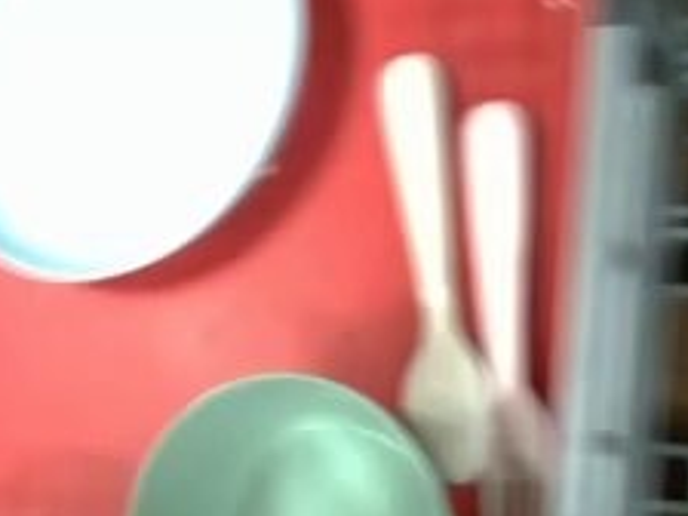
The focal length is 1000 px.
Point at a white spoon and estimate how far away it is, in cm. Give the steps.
Position in the image: (449, 391)
Endpoints: (421, 58), (454, 480)
Size in pixels = √((454 − 421)² + (480 − 58)²) = 423 px
Physical size ≈ 15.7 cm
Depth = focal length × physical size / size in pixels = 1000 × 15.7 / 423 = 37.1 cm
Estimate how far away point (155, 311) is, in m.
0.408
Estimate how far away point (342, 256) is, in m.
0.382
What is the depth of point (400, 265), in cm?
37.4
